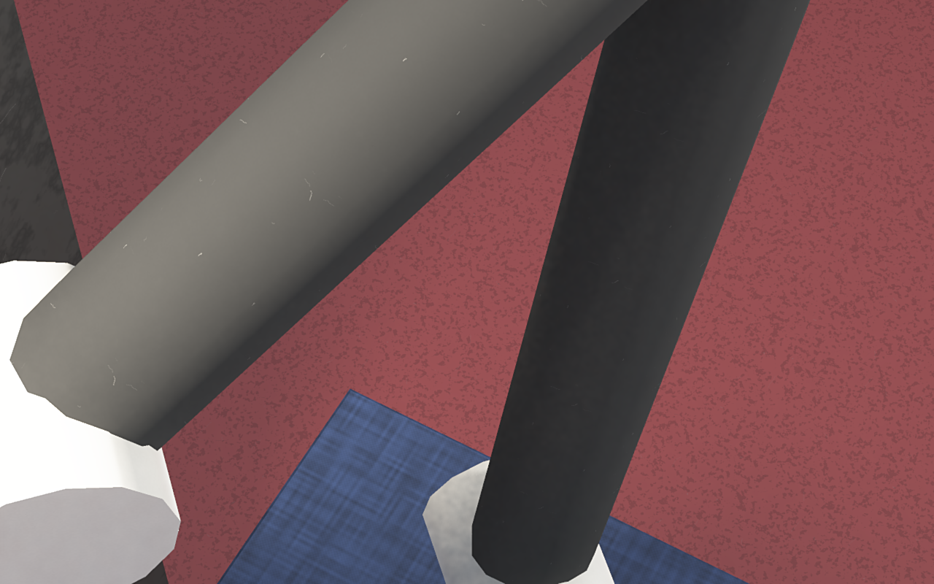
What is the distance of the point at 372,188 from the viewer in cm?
52.7

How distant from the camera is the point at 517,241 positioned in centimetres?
230.1

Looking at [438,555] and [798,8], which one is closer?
[798,8]

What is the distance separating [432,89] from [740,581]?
0.603 metres

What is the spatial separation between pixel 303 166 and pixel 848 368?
1.757m

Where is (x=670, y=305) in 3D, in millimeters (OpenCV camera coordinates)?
(73, 5, 684)

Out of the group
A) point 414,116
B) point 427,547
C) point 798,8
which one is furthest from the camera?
point 427,547

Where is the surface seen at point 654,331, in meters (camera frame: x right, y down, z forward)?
(0.068, 0.014, 0.696)

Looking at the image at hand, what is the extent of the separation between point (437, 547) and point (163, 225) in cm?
39.2

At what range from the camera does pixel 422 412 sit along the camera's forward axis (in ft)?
7.110

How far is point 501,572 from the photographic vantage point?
85.5cm

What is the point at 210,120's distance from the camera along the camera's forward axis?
94.40 inches

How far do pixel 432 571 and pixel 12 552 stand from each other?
0.518 metres

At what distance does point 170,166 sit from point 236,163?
72.93 inches

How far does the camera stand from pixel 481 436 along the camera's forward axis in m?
2.152

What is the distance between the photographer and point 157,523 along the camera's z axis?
56.9cm

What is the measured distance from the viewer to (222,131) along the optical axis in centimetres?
54.3

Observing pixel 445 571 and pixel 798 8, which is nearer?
pixel 798 8

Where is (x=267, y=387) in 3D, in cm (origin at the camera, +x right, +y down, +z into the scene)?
(-22.8, 11.0, 218.2)

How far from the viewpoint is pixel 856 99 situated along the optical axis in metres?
2.433

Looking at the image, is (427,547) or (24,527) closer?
(24,527)

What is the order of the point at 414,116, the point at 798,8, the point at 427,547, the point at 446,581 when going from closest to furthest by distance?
the point at 414,116 → the point at 798,8 → the point at 446,581 → the point at 427,547

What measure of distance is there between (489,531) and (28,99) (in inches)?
15.45
